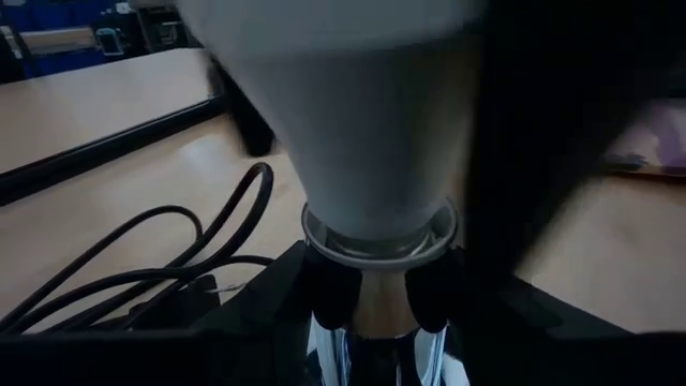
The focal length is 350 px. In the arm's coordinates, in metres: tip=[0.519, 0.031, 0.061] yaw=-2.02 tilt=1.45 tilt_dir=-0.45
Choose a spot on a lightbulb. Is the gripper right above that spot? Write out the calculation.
Lightbulb: at (353, 118)
Going straight down, the gripper lands at: (376, 373)
Offset right in the image ≈ -0.007 m
Offset up in the image ≈ -0.039 m, after correcting for the viewing angle (in raw pixels, the point is above the landing spot)
Image right, in the arm's axes = (cos(yaw), sin(yaw)) = (cos(-2.02), sin(-2.02)) = (-0.434, -0.901)
Image up, in the arm's axes = (-sin(yaw), cos(yaw)) = (0.901, -0.434)
Move = offset right × image right + offset up × image up = -0.007 × (-0.434, -0.901) + (-0.039) × (0.901, -0.434) = (-0.032, 0.023) m
Goal = tip + move = (0.519, 0.031) + (-0.032, 0.023) = (0.487, 0.054) m
Distance to move = √((-0.032)² + 0.023²) = 0.039 m
Lined up (within 0.02 m)? 0.039 ≥ 0.02, so no
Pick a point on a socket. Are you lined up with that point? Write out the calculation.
Socket: at (370, 322)
Going straight down, the gripper lands at: (376, 373)
Offset right in the image ≈ -0.003 m
Offset up in the image ≈ -0.026 m, after correcting for the viewing angle (in raw pixels, the point is above the landing spot)
Image right, in the arm's axes = (cos(yaw), sin(yaw)) = (cos(-2.02), sin(-2.02)) = (-0.434, -0.901)
Image up, in the arm's axes = (-sin(yaw), cos(yaw)) = (0.901, -0.434)
Move = offset right × image right + offset up × image up = -0.003 × (-0.434, -0.901) + (-0.026) × (0.901, -0.434) = (-0.022, 0.014) m
Goal = tip + move = (0.519, 0.031) + (-0.022, 0.014) = (0.497, 0.045) m
Distance to move = √((-0.022)² + 0.014²) = 0.026 m
Lined up (within 0.02 m)? 0.026 ≥ 0.02, so no
